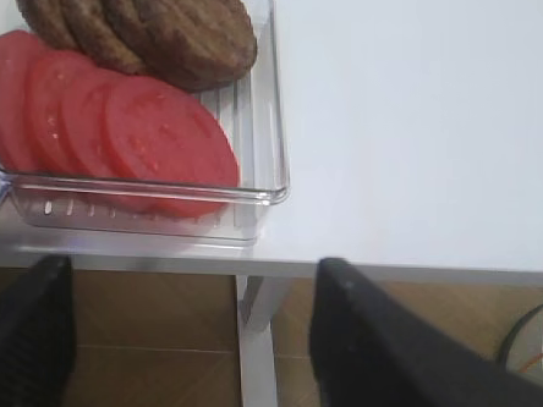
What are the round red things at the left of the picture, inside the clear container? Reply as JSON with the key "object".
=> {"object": "tomato slices"}
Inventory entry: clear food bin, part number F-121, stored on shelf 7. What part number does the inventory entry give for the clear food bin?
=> F-121
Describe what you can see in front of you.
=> A clear container holding red tomato slices and browned patties sits at the left of a white table. The rest of the tabletop in view is bare, and a brown tiled floor shows below its edge. Two dark, blurry gripper fingers reach in from the bottom of the view.
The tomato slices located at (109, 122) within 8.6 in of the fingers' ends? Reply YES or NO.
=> YES
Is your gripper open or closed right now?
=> It's open.
